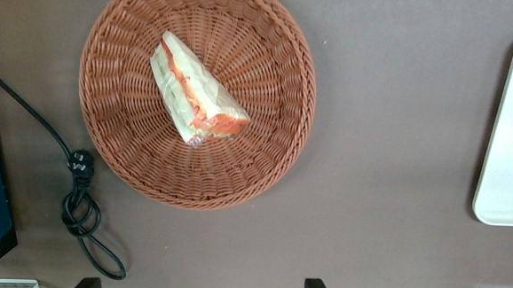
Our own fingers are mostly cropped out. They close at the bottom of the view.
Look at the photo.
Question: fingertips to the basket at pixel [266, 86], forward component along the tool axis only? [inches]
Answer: 12 in

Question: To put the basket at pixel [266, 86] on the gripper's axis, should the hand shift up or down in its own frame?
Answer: up

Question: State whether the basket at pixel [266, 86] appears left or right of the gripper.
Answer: right

